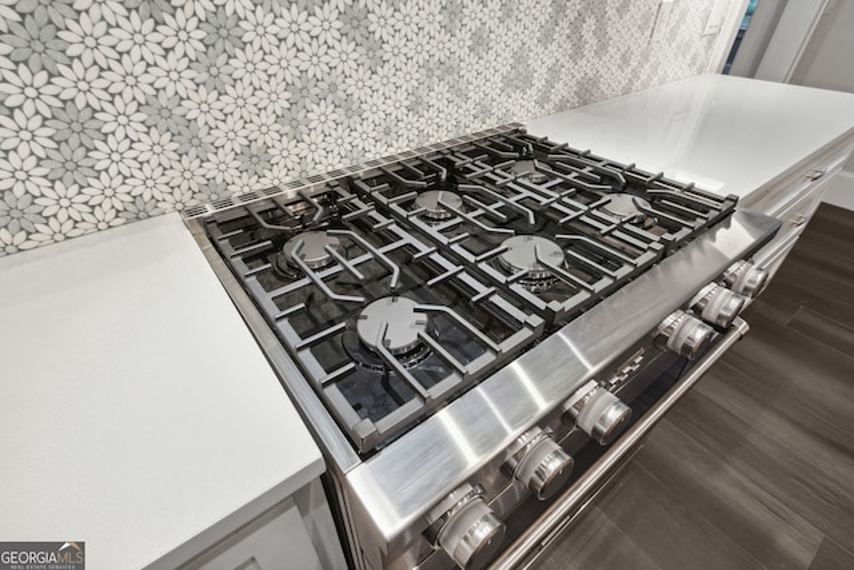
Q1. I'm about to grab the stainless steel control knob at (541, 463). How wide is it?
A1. about 56 mm

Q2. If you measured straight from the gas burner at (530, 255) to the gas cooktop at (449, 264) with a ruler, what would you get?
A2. about 121 mm

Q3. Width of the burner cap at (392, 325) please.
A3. about 77 mm

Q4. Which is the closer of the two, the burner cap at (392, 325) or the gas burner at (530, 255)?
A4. the burner cap

